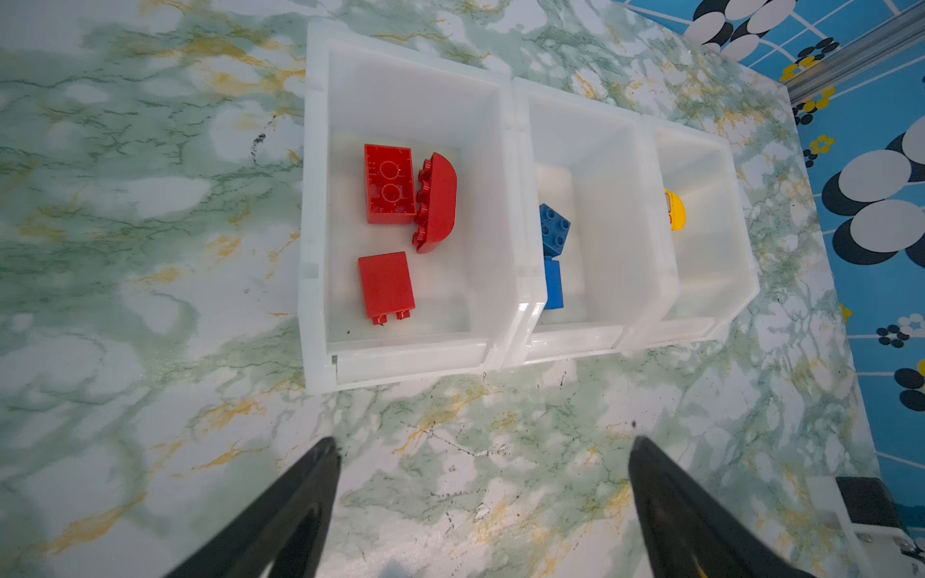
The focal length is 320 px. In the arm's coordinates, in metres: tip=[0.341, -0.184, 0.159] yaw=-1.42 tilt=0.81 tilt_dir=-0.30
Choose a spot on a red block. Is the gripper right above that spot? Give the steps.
Red block: pixel (383, 269)
Going straight down, the gripper lands at: (390, 398)
Error right in the image ≈ -0.013 m
Error up in the image ≈ 0.080 m
Image right, in the arm's axes = (cos(yaw), sin(yaw)) = (cos(-1.42), sin(-1.42)) = (0.150, -0.989)
Image up, in the arm's axes = (-sin(yaw), cos(yaw)) = (0.989, 0.150)
Move = error right · image right + error up · image up = -0.013 · (0.150, -0.989) + 0.080 · (0.989, 0.150) = (0.077, 0.025) m
New position = tip + move = (0.341, -0.184) + (0.077, 0.025) = (0.418, -0.159) m
Length of the move = √(0.077² + 0.025²) = 0.081 m
Lined up (within 0.02 m)? 0.081 ≥ 0.02, so no
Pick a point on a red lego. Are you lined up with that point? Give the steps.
Red lego: pixel (435, 219)
Going straight down, the gripper lands at: (390, 398)
Error right in the image ≈ 0.017 m
Error up in the image ≈ 0.112 m
Image right, in the arm's axes = (cos(yaw), sin(yaw)) = (cos(-1.42), sin(-1.42)) = (0.150, -0.989)
Image up, in the arm's axes = (-sin(yaw), cos(yaw)) = (0.989, 0.150)
Move = error right · image right + error up · image up = 0.017 · (0.150, -0.989) + 0.112 · (0.989, 0.150) = (0.113, 0.000) m
New position = tip + move = (0.341, -0.184) + (0.113, 0.000) = (0.454, -0.184) m
Length of the move = √(0.113² + 0.000²) = 0.113 m
Lined up (within 0.02 m)? 0.113 ≥ 0.02, so no
